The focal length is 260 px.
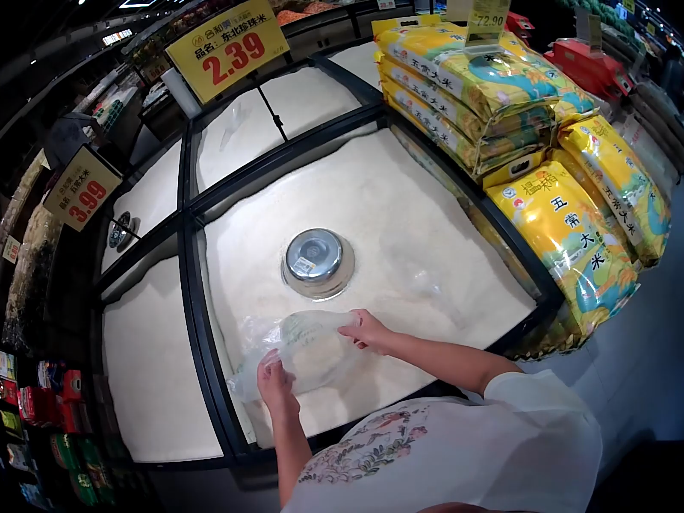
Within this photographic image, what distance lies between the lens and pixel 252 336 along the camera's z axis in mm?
588

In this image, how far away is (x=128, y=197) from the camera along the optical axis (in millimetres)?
1196

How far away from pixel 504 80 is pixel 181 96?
1490 millimetres

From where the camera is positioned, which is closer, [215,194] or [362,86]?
[215,194]

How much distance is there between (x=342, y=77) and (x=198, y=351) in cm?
119.1

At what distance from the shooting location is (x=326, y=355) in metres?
0.549

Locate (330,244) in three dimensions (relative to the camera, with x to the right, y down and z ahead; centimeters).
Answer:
(-2.8, -2.9, 66.1)

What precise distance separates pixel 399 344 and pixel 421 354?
45mm

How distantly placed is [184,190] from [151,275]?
1.297 ft

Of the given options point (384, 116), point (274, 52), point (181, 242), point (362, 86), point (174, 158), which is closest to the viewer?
point (274, 52)

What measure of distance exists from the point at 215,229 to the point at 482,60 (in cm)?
94.2

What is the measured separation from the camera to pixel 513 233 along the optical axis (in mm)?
519

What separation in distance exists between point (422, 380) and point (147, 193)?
1533 mm

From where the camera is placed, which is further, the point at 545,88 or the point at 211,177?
the point at 211,177

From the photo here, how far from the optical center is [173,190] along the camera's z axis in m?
1.080

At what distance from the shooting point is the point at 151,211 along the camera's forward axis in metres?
1.061

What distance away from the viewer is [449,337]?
0.536 meters

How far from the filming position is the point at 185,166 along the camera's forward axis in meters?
0.903

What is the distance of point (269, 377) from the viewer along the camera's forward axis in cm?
39.7

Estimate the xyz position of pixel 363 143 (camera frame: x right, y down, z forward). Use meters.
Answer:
(0.074, -0.386, 0.841)

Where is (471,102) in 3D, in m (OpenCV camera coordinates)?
(0.267, -0.314, 0.425)

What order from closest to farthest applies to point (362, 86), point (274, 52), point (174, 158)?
point (274, 52) → point (362, 86) → point (174, 158)
